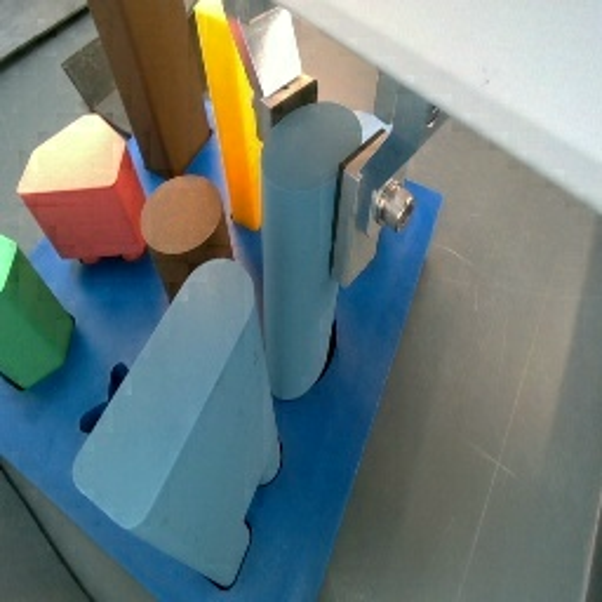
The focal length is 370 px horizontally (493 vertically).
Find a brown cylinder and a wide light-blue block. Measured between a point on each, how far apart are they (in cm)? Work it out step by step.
Brown cylinder: pixel (184, 226), depth ≈ 17.5 cm
Wide light-blue block: pixel (179, 459), depth ≈ 7.9 cm
Gap across the image ≈ 5.9 cm
Depth gap = 17.5 - 7.9 = 9.6 cm
Distance = √(gap across the image² + depth gap²) = √(5.9² + 9.6²) = 11.3 cm
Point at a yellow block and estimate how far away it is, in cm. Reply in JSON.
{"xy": [231, 90], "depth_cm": 17.9}
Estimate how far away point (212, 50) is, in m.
0.17
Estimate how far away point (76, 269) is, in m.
0.23
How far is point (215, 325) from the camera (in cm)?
9.1
